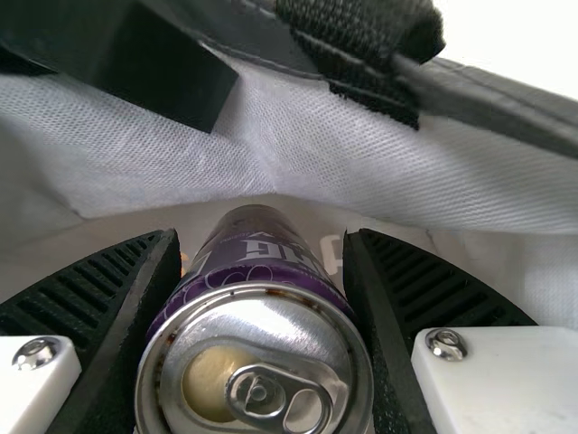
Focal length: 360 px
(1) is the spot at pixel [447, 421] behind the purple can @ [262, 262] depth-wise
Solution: No
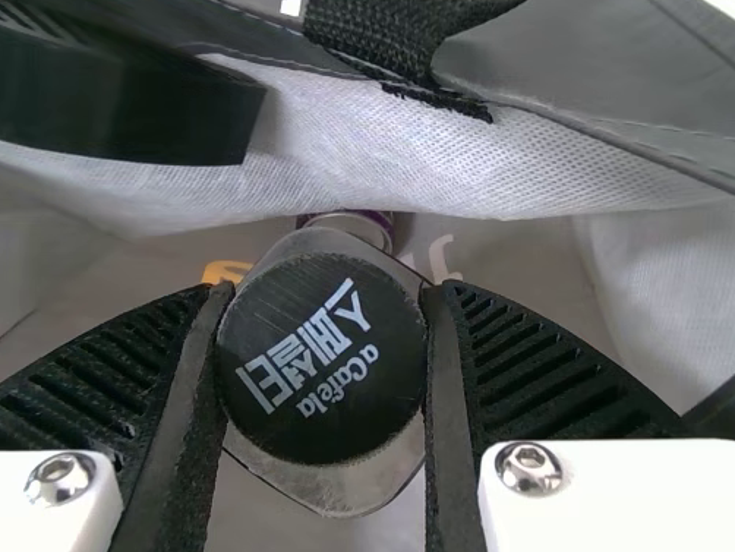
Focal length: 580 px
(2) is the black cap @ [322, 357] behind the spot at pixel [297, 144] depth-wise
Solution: No
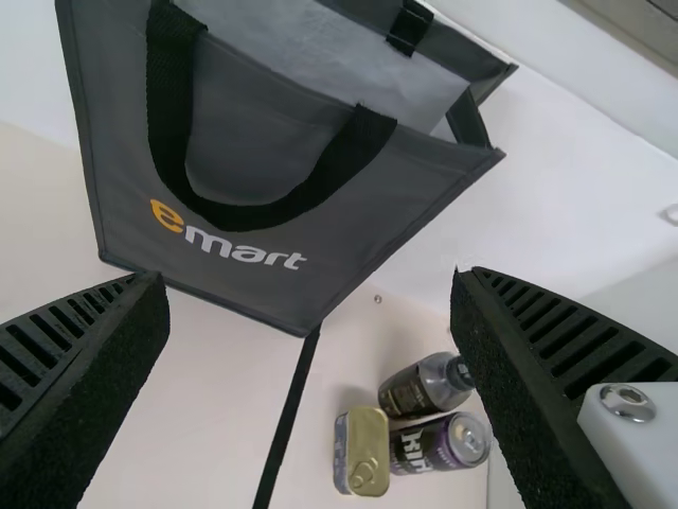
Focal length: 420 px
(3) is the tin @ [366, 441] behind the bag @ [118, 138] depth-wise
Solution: Yes
